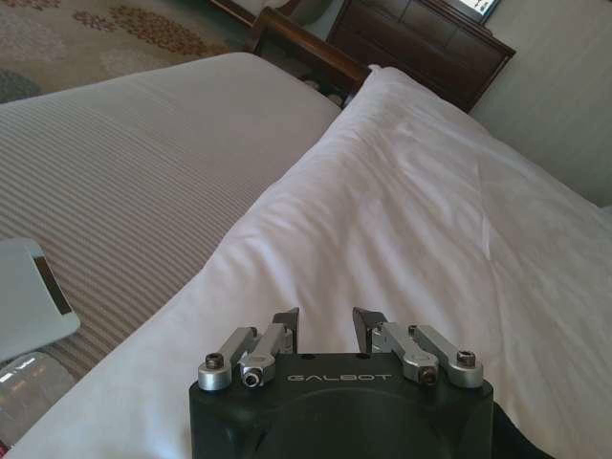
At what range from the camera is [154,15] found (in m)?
2.44

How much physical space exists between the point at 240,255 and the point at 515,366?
30.7cm

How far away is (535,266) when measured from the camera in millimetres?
634

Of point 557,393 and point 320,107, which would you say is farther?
point 320,107

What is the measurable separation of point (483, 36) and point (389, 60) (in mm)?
609

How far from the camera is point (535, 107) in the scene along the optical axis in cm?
293.8

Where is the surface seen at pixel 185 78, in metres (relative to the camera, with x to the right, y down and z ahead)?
(-0.316, -0.400, 0.959)

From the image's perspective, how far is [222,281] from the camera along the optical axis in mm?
335

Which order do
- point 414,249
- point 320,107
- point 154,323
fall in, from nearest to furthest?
1. point 154,323
2. point 414,249
3. point 320,107

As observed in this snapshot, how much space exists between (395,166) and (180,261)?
42.7 cm

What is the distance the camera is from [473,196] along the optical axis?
28.03 inches

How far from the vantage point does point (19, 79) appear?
1.36 meters

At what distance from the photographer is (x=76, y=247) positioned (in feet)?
1.53

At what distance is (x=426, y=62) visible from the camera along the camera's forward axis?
260.0cm

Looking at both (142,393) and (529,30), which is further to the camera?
(529,30)

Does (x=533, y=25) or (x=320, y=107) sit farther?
(x=533, y=25)

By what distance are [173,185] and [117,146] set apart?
0.12 meters

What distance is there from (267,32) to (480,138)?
84.8 cm

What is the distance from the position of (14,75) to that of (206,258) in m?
1.38

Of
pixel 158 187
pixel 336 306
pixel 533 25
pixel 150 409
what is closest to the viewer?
pixel 150 409

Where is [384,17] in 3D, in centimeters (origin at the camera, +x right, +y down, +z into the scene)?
(51.9, -147.6, 253.9)

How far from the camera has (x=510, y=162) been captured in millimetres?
1102

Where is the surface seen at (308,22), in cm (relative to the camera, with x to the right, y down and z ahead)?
(0.0, -162.3, 285.5)
